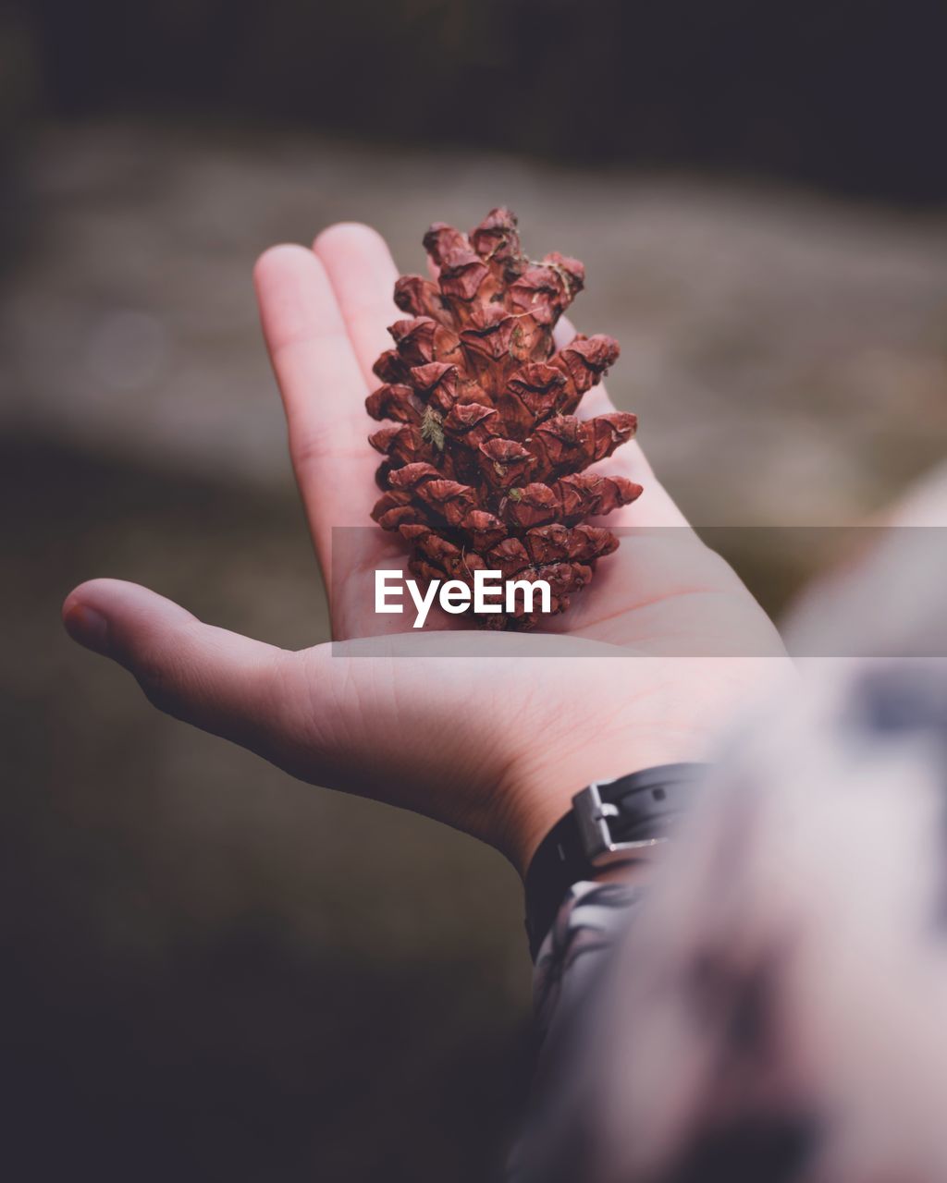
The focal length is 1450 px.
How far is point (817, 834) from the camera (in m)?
0.252
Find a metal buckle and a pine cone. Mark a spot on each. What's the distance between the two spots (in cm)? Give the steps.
Metal buckle: at (603, 832), depth: about 34.9 cm
Pine cone: at (494, 419), depth: about 40.0 cm
Gap in the image plane: about 10.8 cm
Depth gap = 40.0 - 34.9 = 5.1 cm
Distance = sqrt(gap in the image plane^2 + depth gap^2) = sqrt(10.8^2 + 5.1^2) = 11.9 cm
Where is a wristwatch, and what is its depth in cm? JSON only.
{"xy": [604, 836], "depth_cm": 34.9}
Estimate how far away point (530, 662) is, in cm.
39.0
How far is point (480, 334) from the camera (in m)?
0.404
